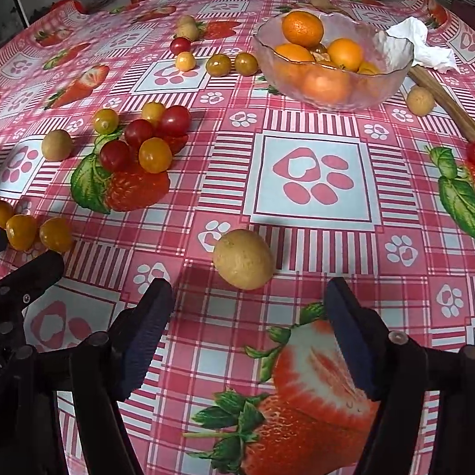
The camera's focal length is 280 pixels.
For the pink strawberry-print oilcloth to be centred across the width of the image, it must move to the left.
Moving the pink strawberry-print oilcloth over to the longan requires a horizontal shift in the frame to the left.
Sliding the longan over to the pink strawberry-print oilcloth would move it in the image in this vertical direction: up.
